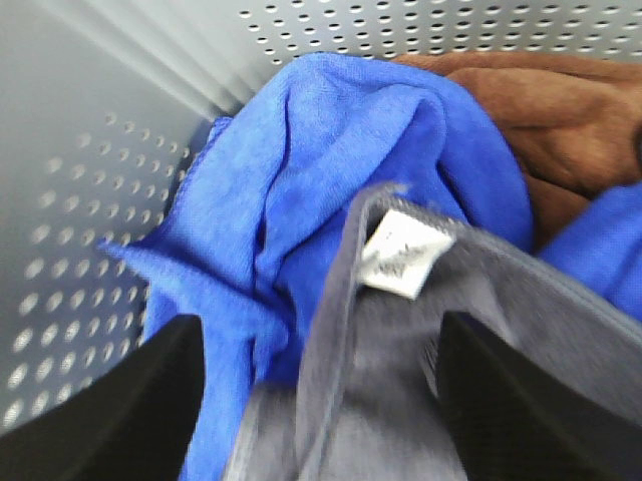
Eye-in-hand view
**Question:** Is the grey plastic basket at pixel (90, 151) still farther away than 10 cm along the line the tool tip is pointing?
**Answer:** Nope.

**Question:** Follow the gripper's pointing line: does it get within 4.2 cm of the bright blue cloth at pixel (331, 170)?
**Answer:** Yep.

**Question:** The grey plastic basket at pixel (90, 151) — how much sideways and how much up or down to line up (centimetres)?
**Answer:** left by 7.4 and up by 3.5

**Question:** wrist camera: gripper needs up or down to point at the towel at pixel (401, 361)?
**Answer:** down

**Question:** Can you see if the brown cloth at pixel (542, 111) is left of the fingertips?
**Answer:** Nope.

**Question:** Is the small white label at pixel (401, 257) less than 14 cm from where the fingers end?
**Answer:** Yep.

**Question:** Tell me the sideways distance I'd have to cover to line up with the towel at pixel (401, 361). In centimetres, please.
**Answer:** right by 2.8

